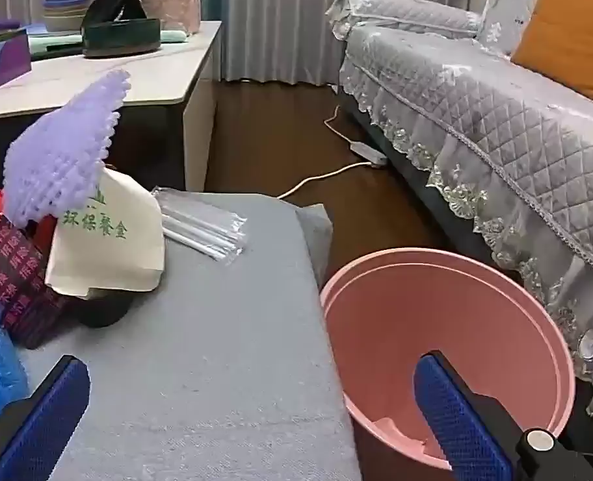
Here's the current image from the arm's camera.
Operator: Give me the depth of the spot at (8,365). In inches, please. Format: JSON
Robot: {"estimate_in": 6.3}
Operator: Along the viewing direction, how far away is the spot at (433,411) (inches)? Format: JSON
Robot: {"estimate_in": 3.9}
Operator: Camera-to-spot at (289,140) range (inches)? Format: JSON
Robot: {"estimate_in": 56.6}
